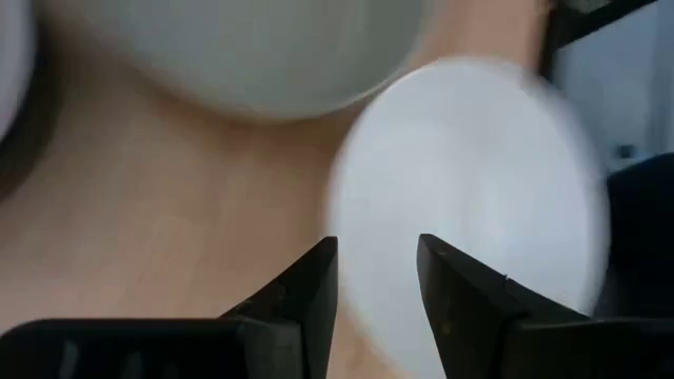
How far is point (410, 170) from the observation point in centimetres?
21.2

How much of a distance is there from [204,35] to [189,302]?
0.137 metres

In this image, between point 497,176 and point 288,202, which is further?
point 497,176

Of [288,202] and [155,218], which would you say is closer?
[155,218]

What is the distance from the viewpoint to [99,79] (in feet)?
0.526

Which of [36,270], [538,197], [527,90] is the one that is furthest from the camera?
[538,197]

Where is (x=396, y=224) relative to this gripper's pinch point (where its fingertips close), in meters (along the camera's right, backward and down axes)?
(0.025, -0.099, 0.001)

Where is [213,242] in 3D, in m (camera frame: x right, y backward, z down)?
(-0.065, -0.176, 0.026)

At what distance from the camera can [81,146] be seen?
0.514ft

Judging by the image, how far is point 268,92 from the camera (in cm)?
18.6

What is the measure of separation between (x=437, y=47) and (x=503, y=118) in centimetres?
7.3

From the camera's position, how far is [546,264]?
0.663 feet

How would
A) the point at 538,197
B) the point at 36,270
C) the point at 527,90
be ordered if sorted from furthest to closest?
the point at 538,197 > the point at 527,90 > the point at 36,270

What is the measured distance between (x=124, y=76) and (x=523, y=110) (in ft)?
0.702

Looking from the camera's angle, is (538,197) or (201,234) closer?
(201,234)

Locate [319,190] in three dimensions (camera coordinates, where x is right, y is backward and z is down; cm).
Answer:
(-1.2, -19.9, -0.2)

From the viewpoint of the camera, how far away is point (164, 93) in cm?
17.0

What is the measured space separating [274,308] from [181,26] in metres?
0.167

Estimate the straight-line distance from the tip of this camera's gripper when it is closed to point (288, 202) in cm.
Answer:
9.2

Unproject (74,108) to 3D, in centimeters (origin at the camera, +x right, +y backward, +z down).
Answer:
(-12.3, -15.6, -3.9)

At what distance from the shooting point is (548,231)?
205mm

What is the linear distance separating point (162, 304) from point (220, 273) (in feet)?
0.099

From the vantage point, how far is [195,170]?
0.572ft

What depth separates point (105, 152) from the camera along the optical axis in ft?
0.525

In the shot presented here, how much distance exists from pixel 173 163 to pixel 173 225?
0.102 feet

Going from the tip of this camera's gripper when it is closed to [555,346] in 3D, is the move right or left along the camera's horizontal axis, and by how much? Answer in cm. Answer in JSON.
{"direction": "right", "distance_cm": 2.0}

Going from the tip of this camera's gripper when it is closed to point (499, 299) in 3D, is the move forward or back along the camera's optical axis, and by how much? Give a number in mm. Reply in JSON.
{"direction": "back", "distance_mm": 44}
